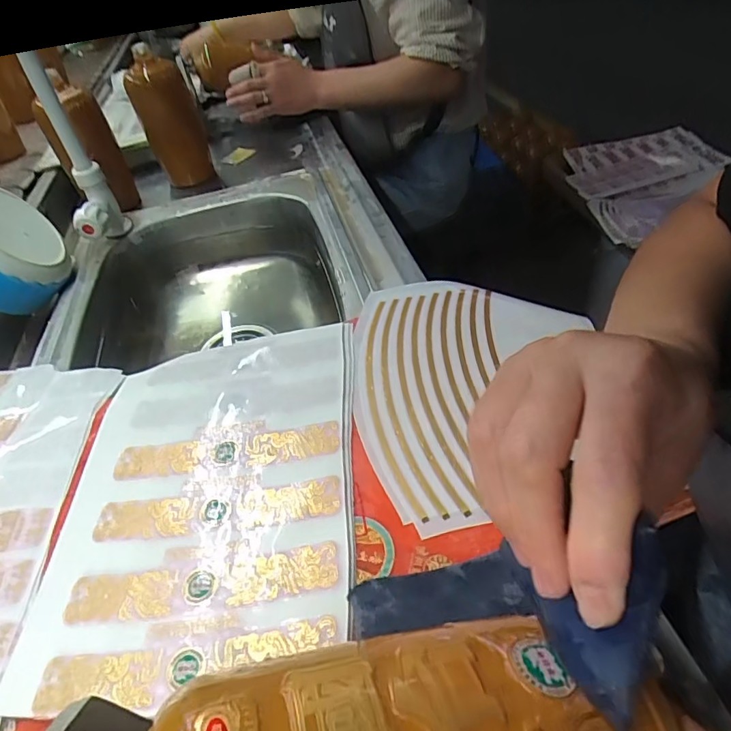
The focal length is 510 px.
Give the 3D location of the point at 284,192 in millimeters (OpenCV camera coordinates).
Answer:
(-121, -256, 747)

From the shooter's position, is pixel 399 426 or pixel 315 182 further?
pixel 315 182

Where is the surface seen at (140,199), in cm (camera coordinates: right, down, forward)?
(-35.2, -26.0, 79.1)

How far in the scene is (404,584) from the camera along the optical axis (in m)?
0.28

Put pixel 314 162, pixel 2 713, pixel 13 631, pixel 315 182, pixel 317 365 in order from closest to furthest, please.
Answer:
1. pixel 2 713
2. pixel 13 631
3. pixel 317 365
4. pixel 315 182
5. pixel 314 162

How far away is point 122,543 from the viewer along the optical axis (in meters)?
0.34

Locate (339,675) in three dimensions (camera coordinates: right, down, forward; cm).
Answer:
(-0.8, 9.7, 15.8)

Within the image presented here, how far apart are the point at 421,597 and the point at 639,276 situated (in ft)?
0.81

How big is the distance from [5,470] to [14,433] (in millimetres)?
42

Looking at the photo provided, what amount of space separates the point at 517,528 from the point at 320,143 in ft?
2.78

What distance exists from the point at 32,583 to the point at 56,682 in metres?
0.08

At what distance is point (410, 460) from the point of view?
363 mm

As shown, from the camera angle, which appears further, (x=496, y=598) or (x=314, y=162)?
(x=314, y=162)

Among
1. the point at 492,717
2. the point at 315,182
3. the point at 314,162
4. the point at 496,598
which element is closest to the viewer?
the point at 492,717

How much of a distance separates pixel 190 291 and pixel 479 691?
0.67 meters

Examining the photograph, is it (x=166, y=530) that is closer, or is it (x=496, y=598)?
(x=496, y=598)

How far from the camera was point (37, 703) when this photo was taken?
284 millimetres

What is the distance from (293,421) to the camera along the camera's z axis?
396 mm

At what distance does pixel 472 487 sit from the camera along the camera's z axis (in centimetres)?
33.8

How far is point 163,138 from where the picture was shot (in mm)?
759

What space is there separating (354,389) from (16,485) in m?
0.28

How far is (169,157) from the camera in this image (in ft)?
2.55

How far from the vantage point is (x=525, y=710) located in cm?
15.4
